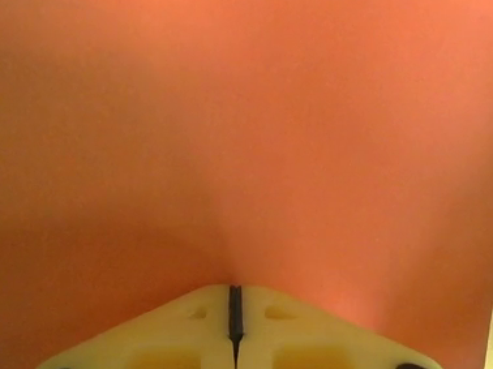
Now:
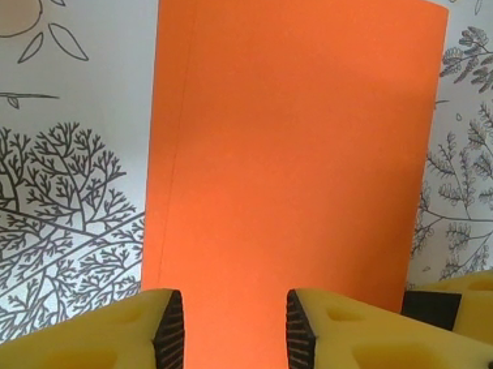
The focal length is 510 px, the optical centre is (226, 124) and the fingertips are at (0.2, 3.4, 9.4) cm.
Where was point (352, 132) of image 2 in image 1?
[436, 65]
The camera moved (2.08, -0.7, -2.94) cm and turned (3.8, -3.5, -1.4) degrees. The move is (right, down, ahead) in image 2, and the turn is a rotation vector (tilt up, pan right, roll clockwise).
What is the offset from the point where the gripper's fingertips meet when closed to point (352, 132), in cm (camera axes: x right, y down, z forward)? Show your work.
Match in image 1: (436, 65)
Lens distortion: small
With the camera's turn undone = (436, 65) rotated by (-3.8, 3.5, 1.4) degrees = (473, 104)
Disparity in x = 473 - 352 = 121 px
Pixels from centre = 473 - 226 = 247 px
Depth = (focal length × move right - pixels from centre × move ahead) / disparity = (510 × 2.08 - 247 × (-2.94)) / 121 = (1060.8 - (-726.18)) / 121 = 1786.98 / 121 = 14.8 cm
Right of the camera = (x - centre x) × depth / focal length = (352 - 226) × 14.8 / 510 = 3.7 cm
Down from the camera = (y - centre y) × depth / focal length = (132 - 124) × 14.8 / 510 = 0.2 cm
Offset = (right, down, depth) - fingertips = (3.7, 0.2, 14.8) - (0.2, 3.4, 9.4) = (3.5, -3.2, 5.4) cm
Between the fingers? no
